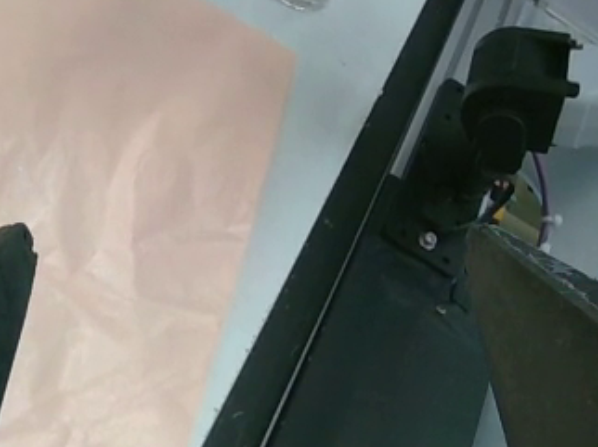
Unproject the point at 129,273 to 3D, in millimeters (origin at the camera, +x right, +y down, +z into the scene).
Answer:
(-110, 32, 470)

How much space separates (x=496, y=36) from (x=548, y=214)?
195mm

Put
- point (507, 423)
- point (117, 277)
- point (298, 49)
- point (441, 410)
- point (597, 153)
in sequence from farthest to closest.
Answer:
point (597, 153) > point (298, 49) > point (441, 410) > point (117, 277) > point (507, 423)

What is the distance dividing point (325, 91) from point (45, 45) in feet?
0.766

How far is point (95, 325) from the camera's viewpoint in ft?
1.469

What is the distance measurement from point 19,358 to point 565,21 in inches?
26.84

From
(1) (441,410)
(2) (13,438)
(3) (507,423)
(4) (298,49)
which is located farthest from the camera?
(4) (298,49)

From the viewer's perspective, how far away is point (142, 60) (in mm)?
547

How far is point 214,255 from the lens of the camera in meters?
0.503

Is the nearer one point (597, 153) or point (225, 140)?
point (225, 140)

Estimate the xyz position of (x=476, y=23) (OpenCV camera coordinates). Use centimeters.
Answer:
(18.4, -20.9, 75.5)

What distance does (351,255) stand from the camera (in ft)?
1.835

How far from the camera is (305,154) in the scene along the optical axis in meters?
0.580

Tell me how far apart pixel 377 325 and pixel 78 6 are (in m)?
0.331

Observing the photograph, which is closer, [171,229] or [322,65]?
[171,229]

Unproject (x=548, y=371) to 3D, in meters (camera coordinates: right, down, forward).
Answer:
(0.038, 0.022, 0.115)

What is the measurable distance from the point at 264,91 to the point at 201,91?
5.6 cm

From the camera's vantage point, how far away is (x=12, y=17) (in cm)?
51.6

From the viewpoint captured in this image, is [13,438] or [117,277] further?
[117,277]

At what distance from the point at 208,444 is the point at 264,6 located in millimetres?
372

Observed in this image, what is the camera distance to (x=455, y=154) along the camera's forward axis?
593 millimetres

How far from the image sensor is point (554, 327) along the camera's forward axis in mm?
112

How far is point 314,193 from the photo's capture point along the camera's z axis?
568 millimetres
